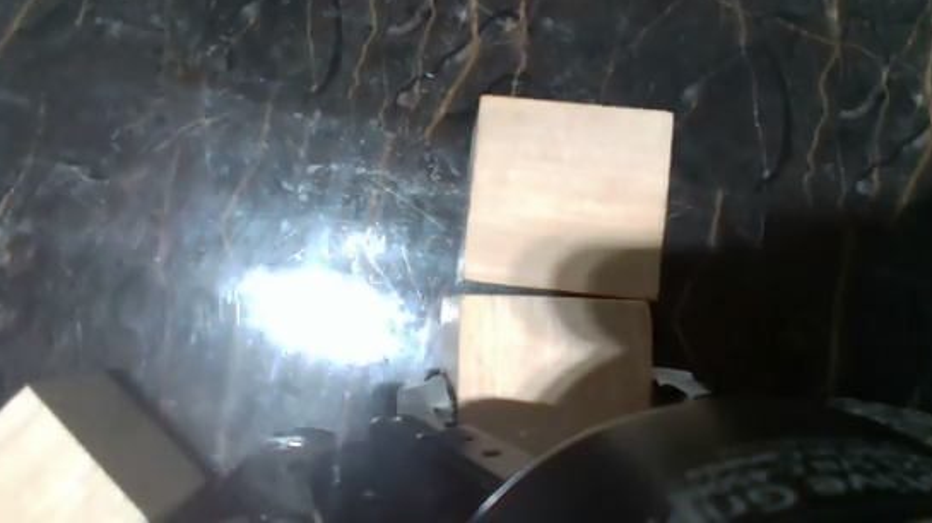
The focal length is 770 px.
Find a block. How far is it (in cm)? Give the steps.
Position in the image: (570, 188)
Edge pixels: (471, 189), (665, 207)
Size in pixels = sqrt((665 - 471)**2 + (207 - 189)**2) = 195 px
Physical size ~ 5.0 cm
Distance from the camera = focal length * physical size / size in pixels = 770 * 5.0 / 195 = 19.7 cm
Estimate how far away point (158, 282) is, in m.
0.25
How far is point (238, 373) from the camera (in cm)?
24.6
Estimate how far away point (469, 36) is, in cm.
25.5
